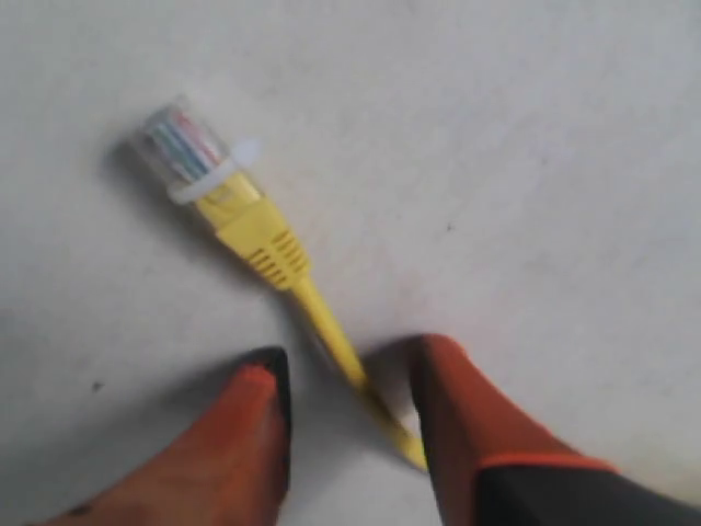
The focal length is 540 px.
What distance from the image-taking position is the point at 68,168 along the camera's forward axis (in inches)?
4.14

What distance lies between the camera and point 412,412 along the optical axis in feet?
0.47

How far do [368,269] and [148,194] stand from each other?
0.165 ft

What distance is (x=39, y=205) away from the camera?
0.11 m

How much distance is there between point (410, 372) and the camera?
134 mm

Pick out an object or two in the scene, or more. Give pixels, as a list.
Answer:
- yellow cable [273,247]

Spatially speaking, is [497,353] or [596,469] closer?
[596,469]

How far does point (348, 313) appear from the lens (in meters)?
0.13

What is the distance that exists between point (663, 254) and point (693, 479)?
0.302 feet

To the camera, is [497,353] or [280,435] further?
[497,353]

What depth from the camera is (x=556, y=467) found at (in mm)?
70

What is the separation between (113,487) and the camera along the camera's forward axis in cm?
6.9

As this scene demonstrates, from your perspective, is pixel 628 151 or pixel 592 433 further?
pixel 592 433

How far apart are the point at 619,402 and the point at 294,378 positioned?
0.318ft

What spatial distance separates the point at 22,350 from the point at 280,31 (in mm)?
86

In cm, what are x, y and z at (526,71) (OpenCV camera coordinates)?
(3.8, -3.6, 11.6)

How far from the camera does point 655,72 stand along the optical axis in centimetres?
12.1

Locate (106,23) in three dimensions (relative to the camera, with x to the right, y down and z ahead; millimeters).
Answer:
(-43, -39, 97)
